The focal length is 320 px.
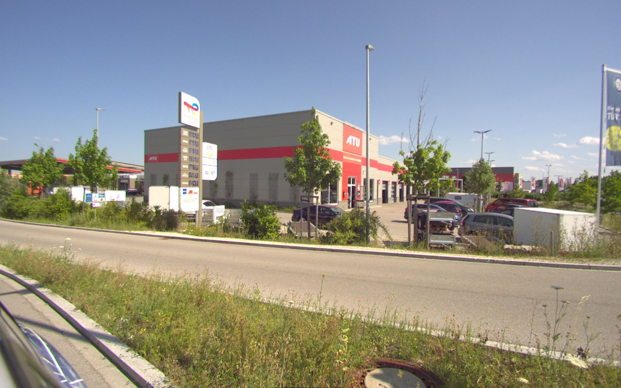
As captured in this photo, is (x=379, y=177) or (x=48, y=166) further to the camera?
(x=379, y=177)

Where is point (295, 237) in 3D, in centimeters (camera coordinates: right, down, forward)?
(-46, 184, 1381)

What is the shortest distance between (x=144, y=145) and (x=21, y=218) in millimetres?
20139

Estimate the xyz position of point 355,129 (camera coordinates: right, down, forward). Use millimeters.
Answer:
(5676, -6949, 36618)

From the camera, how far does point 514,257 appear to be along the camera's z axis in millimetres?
8933

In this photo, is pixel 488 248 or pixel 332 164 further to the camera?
pixel 332 164

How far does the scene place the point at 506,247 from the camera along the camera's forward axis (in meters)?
10.6

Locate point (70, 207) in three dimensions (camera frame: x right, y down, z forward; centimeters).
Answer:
(-1605, 93, 2197)

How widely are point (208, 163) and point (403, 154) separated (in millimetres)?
10049

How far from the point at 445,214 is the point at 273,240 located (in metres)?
7.60

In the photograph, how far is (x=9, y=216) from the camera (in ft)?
82.1

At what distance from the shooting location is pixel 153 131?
40.2 meters

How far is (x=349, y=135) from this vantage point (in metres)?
35.1

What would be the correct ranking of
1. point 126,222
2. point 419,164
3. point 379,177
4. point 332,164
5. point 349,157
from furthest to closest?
point 379,177, point 349,157, point 126,222, point 332,164, point 419,164

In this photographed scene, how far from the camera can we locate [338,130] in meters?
32.8

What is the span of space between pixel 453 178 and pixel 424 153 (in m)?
1.25

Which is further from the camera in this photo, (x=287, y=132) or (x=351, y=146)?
(x=351, y=146)

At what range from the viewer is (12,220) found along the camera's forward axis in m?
22.5

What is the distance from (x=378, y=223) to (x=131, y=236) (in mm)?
9924

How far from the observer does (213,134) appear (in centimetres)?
3504

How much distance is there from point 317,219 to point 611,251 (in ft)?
29.4

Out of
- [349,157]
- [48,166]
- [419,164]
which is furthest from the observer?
[349,157]

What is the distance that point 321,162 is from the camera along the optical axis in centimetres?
1355
